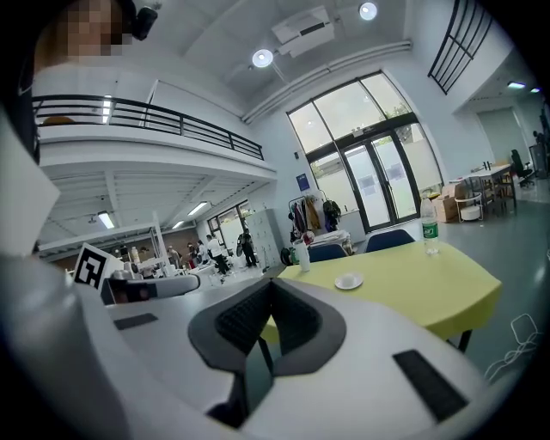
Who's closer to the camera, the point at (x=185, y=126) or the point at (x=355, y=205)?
point at (x=185, y=126)

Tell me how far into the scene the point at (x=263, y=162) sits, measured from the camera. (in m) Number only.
3.5

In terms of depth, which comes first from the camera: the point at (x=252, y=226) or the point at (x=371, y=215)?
point at (x=371, y=215)

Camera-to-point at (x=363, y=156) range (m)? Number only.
3.0

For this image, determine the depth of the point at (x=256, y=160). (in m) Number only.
3.2

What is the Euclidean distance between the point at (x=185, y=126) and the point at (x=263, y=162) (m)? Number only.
2.1

